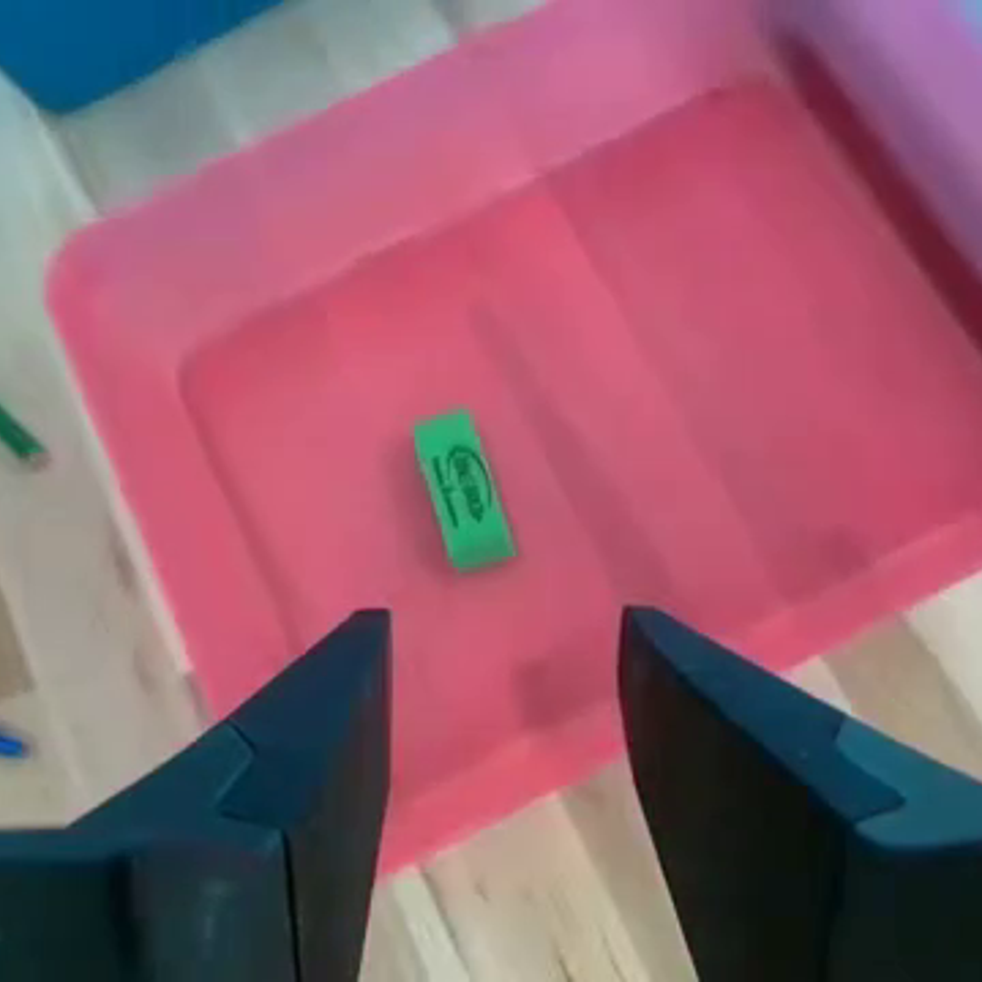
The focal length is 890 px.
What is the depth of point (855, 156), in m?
0.293
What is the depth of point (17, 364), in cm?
30.9
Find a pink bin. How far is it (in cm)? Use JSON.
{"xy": [707, 233], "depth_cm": 29.6}
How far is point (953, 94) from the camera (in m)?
0.248
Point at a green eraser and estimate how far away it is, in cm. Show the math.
Position in the image: (448, 440)
Opposite edges: (441, 418), (484, 562)
Size in pixels = √((484 − 441)² + (562 − 418)²) = 150 px
Real size ≈ 4.7 cm
Depth = focal length × real size / size in pixels = 890 × 4.7 / 150 = 27.9 cm
